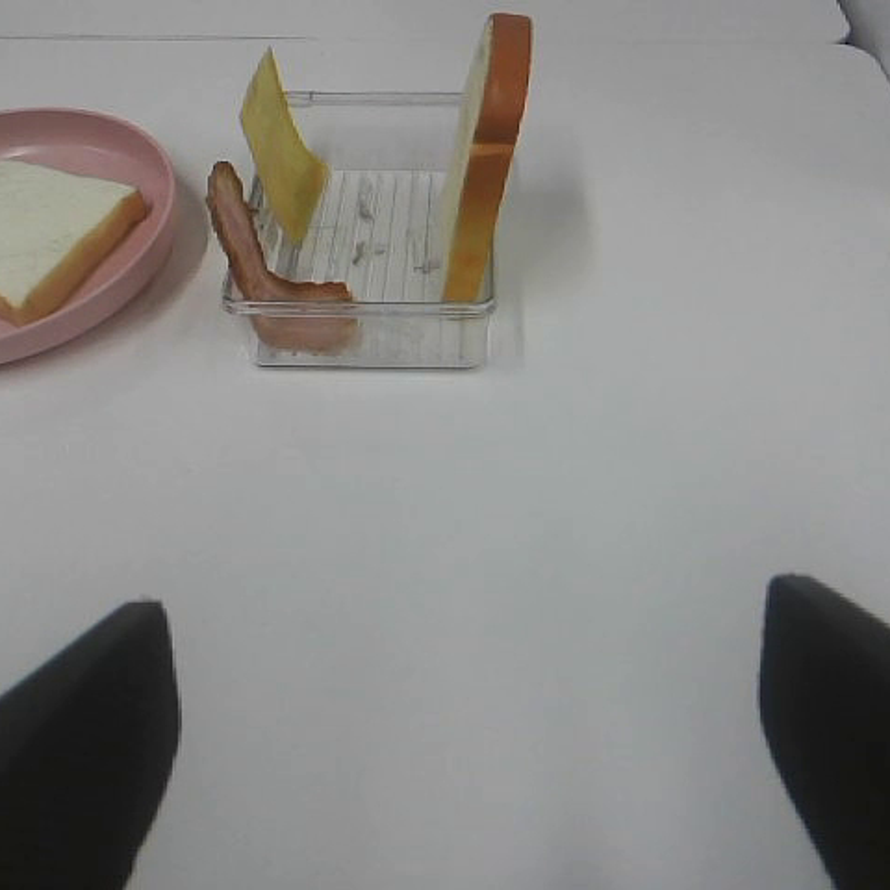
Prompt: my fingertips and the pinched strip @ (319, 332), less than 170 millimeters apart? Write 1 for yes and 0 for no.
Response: 0

